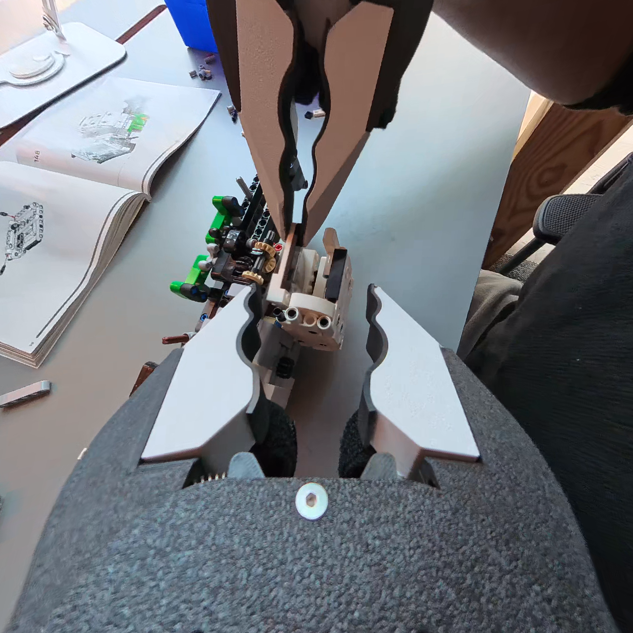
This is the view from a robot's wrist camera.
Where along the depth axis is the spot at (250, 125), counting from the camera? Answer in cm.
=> 12.7 centimeters
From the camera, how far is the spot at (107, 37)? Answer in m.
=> 0.411 meters
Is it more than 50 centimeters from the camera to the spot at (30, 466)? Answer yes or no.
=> no
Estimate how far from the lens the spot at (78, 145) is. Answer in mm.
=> 302 millimeters
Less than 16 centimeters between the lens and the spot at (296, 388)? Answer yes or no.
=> no
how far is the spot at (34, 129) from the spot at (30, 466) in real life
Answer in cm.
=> 37.3 centimeters
